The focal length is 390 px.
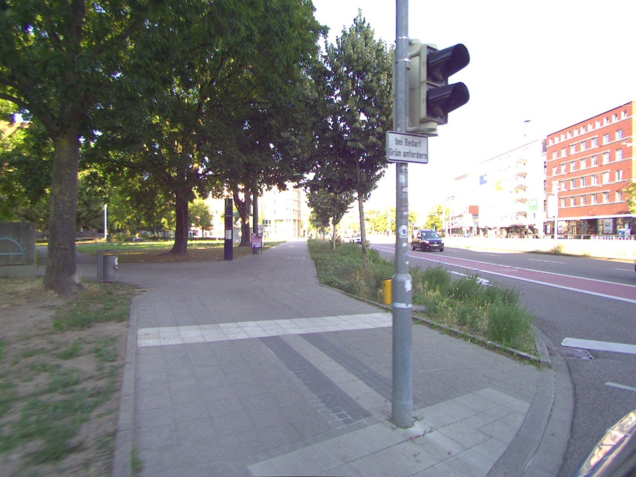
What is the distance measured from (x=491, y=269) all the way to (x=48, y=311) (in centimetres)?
1503

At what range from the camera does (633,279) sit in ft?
39.5

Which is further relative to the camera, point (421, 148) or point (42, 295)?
point (42, 295)

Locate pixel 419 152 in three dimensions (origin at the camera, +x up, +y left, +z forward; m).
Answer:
(0.65, -0.79, 3.13)

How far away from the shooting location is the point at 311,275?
12.2 m

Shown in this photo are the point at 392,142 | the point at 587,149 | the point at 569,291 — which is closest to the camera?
the point at 392,142

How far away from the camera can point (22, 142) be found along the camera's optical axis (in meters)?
12.4

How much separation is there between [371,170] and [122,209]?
22.0 meters

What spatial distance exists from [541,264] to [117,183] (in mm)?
25640

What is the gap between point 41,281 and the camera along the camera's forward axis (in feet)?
25.7

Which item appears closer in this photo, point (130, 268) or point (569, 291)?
point (569, 291)

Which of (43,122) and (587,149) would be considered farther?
(587,149)

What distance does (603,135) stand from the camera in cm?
6649

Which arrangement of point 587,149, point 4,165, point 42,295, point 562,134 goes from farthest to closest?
1. point 562,134
2. point 587,149
3. point 4,165
4. point 42,295

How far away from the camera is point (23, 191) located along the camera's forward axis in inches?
472

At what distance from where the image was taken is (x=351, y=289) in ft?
30.7

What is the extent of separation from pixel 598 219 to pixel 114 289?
267ft

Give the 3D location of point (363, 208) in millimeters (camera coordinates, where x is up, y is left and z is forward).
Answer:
(877, -1360, 11892)

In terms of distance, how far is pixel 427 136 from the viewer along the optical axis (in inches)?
124

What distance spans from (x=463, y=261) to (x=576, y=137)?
225ft

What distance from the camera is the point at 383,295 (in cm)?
829

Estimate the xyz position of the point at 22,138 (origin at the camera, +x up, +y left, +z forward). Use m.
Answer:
(3.13, 9.59, 12.38)

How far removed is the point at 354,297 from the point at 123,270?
26.2ft
